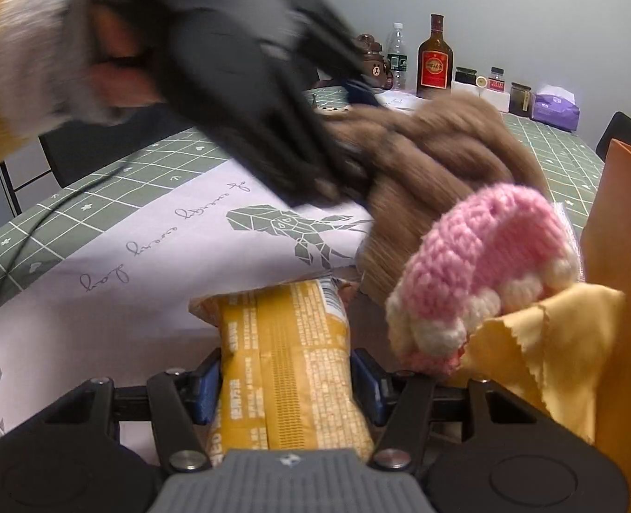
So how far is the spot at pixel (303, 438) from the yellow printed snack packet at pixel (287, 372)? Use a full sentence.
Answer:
A straight line from the spot at pixel (303, 438) to the yellow printed snack packet at pixel (287, 372) would be 0.023 m long.
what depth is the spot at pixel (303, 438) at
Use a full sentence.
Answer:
Along the camera's viewing axis, the spot at pixel (303, 438) is 0.091 m out.
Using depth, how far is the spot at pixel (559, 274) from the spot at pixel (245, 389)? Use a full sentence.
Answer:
The distance from the spot at pixel (559, 274) to the spot at pixel (245, 389) is 0.114 m.
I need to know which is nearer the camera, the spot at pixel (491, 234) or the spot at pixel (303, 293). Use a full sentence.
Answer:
Of the spot at pixel (491, 234) and the spot at pixel (303, 293), the one in front from the camera's view is the spot at pixel (491, 234).
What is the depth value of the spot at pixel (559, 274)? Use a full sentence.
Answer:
The depth of the spot at pixel (559, 274) is 0.101 m.
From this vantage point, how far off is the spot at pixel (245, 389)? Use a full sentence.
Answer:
The z-distance from the camera to the spot at pixel (245, 389) is 0.103 m.
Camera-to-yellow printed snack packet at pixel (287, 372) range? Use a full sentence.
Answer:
The yellow printed snack packet at pixel (287, 372) has a depth from the camera of 0.107 m.
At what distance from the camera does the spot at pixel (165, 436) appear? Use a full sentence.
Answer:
In this image, the depth of the spot at pixel (165, 436) is roughly 0.060 m.
